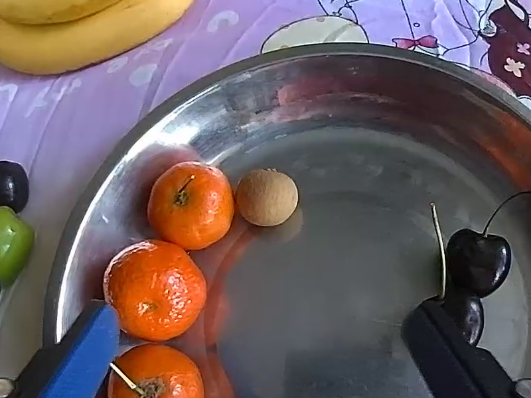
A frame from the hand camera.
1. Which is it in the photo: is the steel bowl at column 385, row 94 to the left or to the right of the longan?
right
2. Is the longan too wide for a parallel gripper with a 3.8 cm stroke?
no
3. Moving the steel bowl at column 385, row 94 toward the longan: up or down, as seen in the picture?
down
